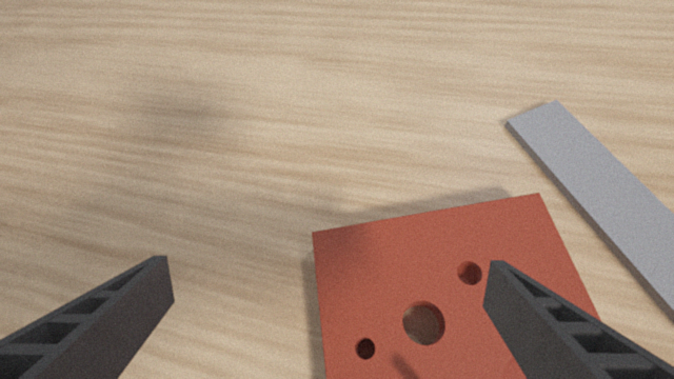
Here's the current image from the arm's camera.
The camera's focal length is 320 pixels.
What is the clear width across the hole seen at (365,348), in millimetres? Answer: 8 millimeters
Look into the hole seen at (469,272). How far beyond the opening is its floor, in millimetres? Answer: 8 millimeters
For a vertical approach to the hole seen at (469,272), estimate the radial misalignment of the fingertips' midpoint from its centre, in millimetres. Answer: 53 millimeters
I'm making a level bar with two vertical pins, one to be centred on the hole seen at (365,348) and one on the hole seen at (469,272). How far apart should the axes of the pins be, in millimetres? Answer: 54 millimeters
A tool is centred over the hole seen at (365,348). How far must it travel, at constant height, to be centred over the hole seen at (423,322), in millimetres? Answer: 26 millimeters
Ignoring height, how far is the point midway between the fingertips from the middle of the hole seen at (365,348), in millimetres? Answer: 15 millimeters
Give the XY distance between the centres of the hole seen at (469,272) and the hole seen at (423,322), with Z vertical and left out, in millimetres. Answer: 29 millimeters
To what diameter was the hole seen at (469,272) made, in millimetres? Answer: 10 millimeters
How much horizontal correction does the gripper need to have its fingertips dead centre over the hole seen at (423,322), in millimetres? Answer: 30 millimeters
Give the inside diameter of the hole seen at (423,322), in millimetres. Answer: 17 millimeters
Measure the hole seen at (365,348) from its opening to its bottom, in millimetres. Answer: 12 millimeters
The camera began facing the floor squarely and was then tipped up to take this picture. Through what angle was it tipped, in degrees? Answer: 28°
